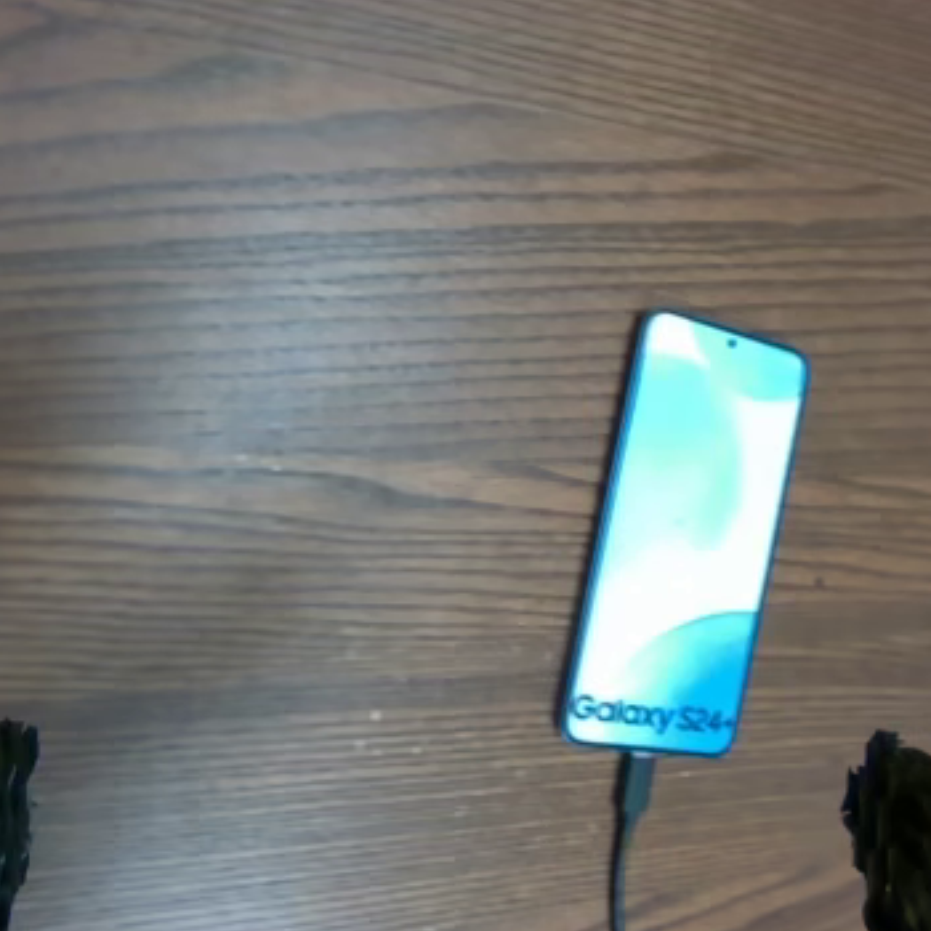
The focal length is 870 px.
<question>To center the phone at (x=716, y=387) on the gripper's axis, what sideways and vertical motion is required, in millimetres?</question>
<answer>Go 95 millimetres to the right and 36 millimetres down.</answer>
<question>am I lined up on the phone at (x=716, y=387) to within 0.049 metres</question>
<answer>No</answer>
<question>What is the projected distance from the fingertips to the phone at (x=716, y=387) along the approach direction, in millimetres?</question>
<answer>226 millimetres in the pointing direction.</answer>
